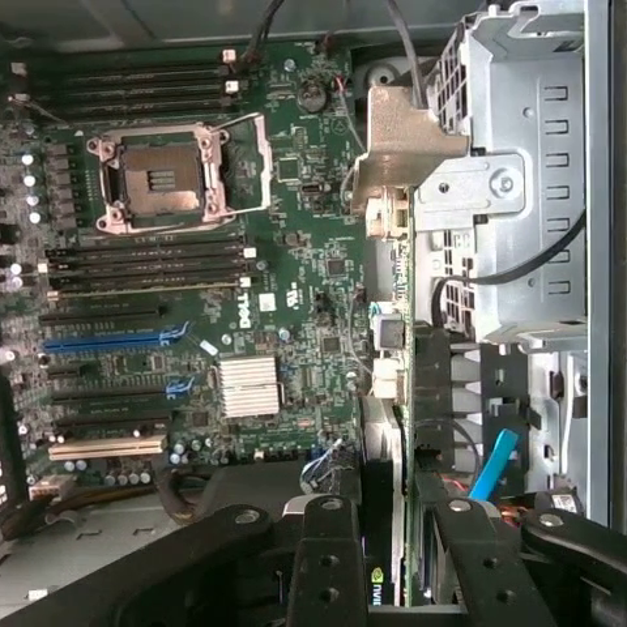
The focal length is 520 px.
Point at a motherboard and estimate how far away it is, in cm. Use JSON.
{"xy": [169, 238], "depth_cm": 37.9}
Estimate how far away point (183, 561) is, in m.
0.086
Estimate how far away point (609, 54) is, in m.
0.232
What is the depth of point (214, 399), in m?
0.399
